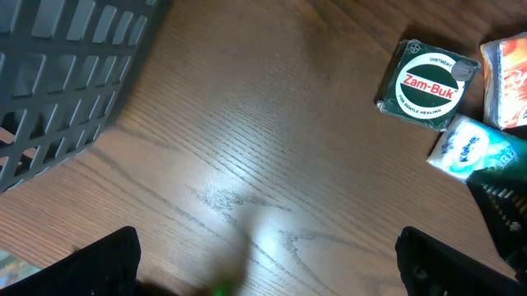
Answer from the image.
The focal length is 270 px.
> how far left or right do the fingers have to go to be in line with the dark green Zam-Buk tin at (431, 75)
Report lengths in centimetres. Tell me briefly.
Close to 14.2 centimeters to the right.
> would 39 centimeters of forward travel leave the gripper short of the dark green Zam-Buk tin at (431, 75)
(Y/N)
N
